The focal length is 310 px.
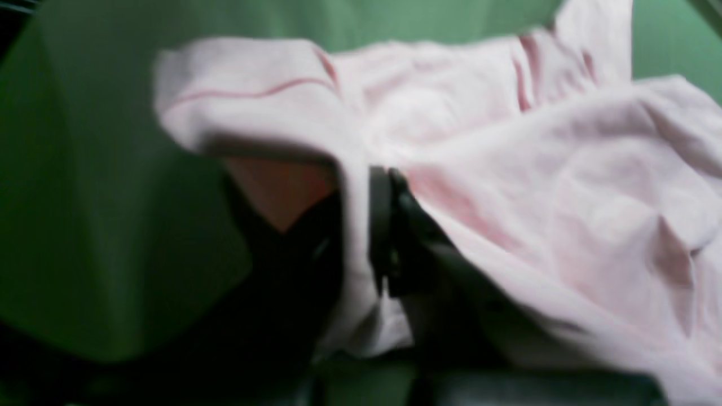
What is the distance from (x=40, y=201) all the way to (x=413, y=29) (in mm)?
303

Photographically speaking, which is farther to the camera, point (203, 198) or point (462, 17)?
point (462, 17)

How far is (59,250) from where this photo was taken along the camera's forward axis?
18.9cm

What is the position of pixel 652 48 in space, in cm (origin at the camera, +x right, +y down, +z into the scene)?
(32.5, -18.0, 34.2)

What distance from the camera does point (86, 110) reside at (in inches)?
8.06

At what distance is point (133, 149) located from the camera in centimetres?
20.7

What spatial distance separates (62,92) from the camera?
0.203 metres

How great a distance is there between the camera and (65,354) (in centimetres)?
18.1

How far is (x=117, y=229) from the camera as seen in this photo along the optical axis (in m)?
0.198

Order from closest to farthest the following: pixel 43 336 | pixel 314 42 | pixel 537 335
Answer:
pixel 537 335 < pixel 43 336 < pixel 314 42

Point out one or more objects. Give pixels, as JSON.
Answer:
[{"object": "shirt", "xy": [564, 185]}]

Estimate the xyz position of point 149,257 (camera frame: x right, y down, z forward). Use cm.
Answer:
(-14.3, 3.4, 19.9)

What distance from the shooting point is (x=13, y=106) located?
19.5cm

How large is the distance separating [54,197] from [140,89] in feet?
0.291

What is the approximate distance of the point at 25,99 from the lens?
198 millimetres

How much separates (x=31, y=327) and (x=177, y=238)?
94 mm

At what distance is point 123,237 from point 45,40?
0.489 ft

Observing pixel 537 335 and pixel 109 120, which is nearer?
pixel 537 335
